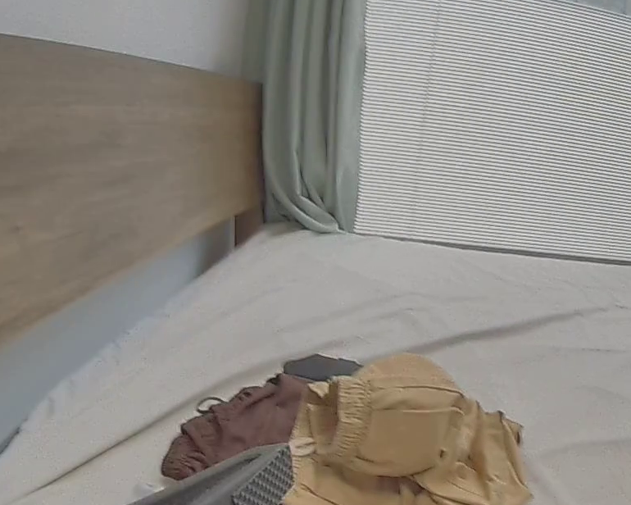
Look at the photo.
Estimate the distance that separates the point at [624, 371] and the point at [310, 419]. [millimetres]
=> 594
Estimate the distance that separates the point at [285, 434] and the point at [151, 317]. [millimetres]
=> 499
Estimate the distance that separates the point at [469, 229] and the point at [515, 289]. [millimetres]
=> 477
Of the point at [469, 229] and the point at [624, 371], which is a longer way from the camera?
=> point at [469, 229]
